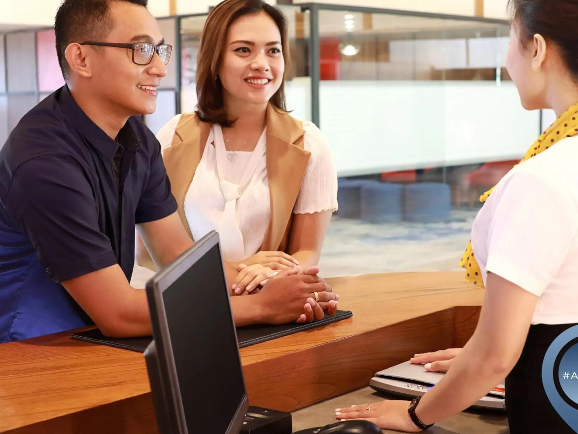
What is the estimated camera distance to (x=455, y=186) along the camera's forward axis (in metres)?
10.8

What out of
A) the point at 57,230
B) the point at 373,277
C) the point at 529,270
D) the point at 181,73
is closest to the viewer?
the point at 529,270

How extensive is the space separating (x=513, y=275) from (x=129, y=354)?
90 cm

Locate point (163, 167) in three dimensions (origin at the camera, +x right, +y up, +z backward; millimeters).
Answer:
(-367, 147, -2516)

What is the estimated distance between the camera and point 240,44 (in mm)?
3021

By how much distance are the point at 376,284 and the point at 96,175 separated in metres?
1.03

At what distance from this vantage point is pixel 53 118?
2115mm

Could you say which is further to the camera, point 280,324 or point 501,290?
point 280,324

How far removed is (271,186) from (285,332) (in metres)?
0.99

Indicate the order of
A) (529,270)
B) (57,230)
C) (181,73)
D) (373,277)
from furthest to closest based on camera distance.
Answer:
(181,73) > (373,277) > (57,230) > (529,270)

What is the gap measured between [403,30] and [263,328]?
778 centimetres

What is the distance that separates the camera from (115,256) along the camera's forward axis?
7.37 ft

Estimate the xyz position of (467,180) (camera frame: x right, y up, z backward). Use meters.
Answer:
(2.30, 0.46, -10.95)

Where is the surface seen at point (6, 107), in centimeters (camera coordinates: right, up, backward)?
(-416, 161, -1268)

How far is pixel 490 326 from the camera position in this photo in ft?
4.79

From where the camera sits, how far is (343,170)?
8.99 metres

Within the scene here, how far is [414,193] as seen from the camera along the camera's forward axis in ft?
34.0

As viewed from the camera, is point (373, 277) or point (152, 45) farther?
point (373, 277)

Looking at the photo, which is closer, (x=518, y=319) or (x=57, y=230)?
(x=518, y=319)

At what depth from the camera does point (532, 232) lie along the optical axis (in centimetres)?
143

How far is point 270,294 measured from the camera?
84.8 inches

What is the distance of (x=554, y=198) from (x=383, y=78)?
793 centimetres

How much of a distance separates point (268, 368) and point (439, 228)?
922 centimetres
